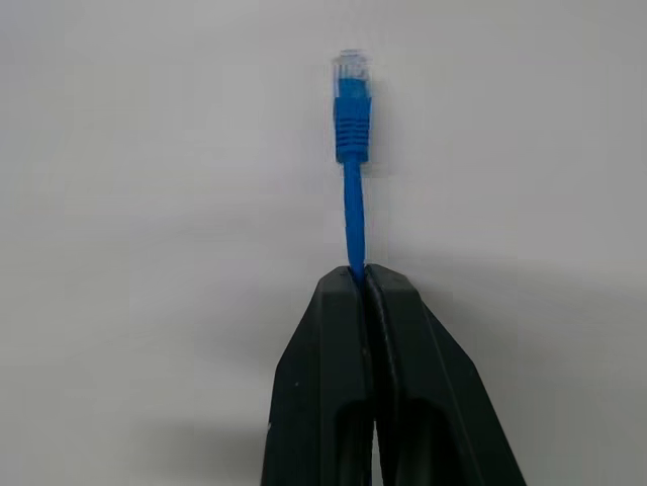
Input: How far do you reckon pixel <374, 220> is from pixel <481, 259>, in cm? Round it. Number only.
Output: 3
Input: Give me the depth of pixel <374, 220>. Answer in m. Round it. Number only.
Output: 0.10
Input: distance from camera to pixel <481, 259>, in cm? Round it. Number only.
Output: 10
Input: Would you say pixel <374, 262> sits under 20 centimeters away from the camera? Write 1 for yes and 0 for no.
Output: 1
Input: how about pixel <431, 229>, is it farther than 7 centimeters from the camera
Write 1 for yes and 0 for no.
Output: 1
